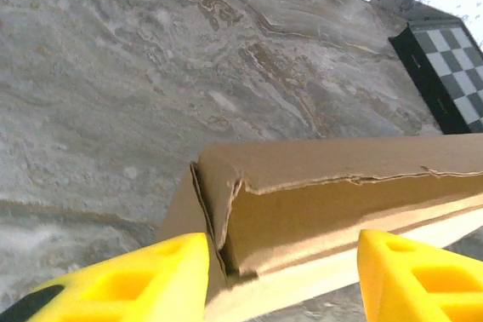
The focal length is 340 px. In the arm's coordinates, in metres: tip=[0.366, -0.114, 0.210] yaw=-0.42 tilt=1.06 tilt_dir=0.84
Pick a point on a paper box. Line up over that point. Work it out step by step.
Paper box: at (357, 191)
Going straight down, the gripper lands at: (239, 264)
Gap right in the image ≈ 0.058 m
Gap up in the image ≈ 0.037 m
Image right, in the arm's axes = (cos(yaw), sin(yaw)) = (cos(-0.42), sin(-0.42)) = (0.913, -0.408)
Image up, in the arm's axes = (-sin(yaw), cos(yaw)) = (0.408, 0.913)
Move = gap right * image right + gap up * image up = 0.058 * (0.913, -0.408) + 0.037 * (0.408, 0.913) = (0.068, 0.010) m
Goal = tip + move = (0.366, -0.114) + (0.068, 0.010) = (0.434, -0.104) m
Length of the move = sqrt(0.068^2 + 0.010^2) = 0.069 m
Lined up already (within 0.02 m)? 0.069 >= 0.02, so no
